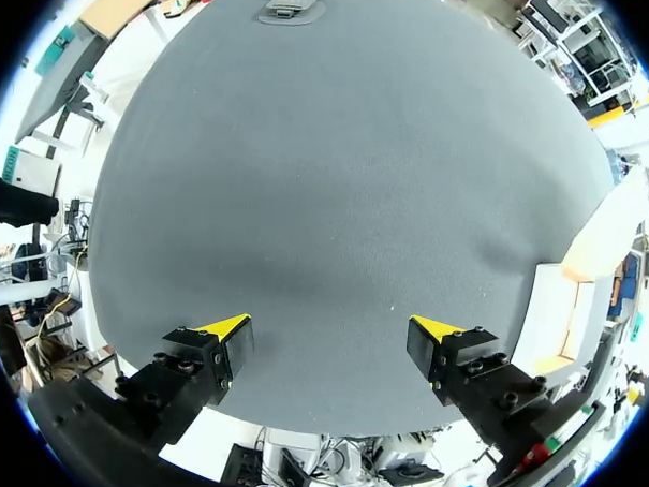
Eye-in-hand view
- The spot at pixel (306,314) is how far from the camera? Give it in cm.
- 17.6 cm.
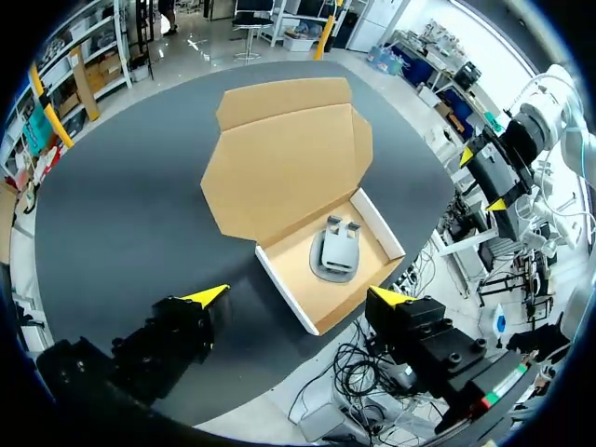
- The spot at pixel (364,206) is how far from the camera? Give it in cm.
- 32.2 cm.
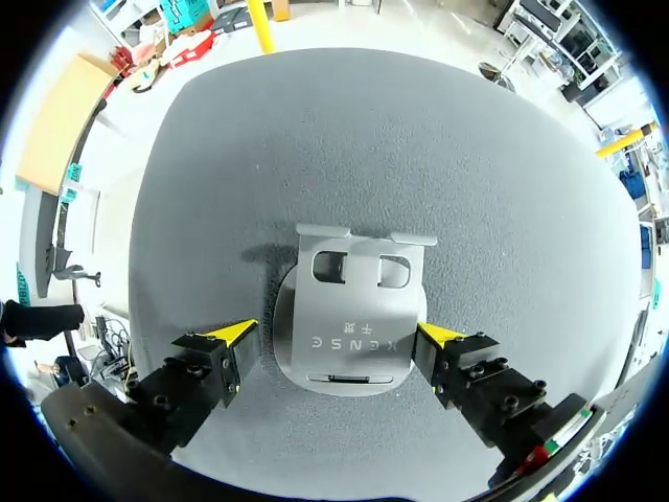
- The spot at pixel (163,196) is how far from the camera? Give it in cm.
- 11.7 cm.
